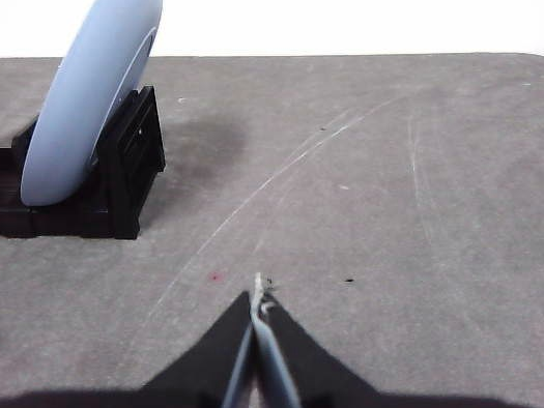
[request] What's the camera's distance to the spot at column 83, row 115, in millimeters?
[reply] Close to 269 millimeters.
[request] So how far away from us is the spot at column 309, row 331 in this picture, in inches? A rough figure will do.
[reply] It's about 11 inches away.
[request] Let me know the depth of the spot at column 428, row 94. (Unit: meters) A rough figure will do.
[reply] The depth is 0.60 meters.
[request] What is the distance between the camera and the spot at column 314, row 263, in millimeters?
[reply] It's 324 millimeters away.
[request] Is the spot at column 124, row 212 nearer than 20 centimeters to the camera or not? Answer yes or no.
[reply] No
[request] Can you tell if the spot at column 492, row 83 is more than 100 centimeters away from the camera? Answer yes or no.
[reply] No
